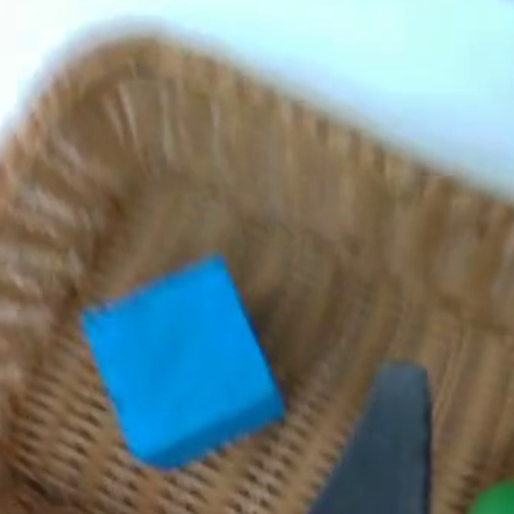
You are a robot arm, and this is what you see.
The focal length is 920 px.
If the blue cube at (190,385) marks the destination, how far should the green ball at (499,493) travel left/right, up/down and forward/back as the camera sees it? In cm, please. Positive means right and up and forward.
[-9.9, 3.8, -1.2]
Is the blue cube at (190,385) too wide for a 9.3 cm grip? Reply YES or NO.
NO
